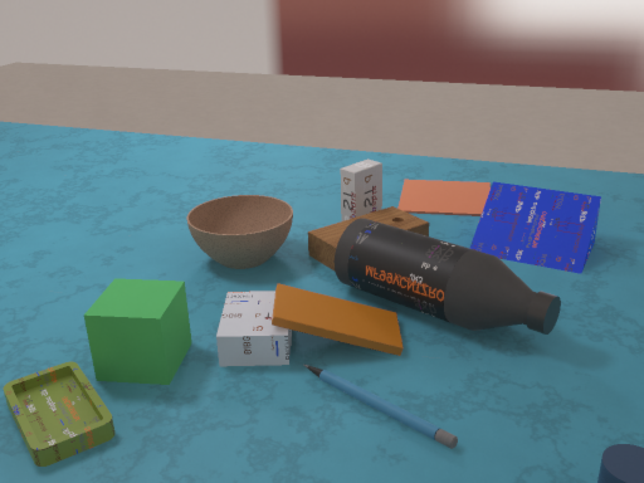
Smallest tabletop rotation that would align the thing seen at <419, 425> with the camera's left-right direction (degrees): 43°
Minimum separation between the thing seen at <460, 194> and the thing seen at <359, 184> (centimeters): 3.9 centimeters
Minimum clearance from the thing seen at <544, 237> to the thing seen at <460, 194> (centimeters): 2.4 centimeters
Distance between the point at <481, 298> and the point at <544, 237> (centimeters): 18.4 centimeters
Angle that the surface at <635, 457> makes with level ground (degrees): 0°
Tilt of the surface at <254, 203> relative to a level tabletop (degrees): 80°
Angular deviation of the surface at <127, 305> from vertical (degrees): 90°
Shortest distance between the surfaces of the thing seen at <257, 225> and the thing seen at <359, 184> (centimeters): 6.5 centimeters
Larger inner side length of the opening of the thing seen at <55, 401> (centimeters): 7.5 centimeters
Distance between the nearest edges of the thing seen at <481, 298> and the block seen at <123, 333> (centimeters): 13.6 centimeters
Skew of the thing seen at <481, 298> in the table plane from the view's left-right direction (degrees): 40°
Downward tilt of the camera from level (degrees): 25°
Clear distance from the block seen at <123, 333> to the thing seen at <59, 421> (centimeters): 0.9 centimeters
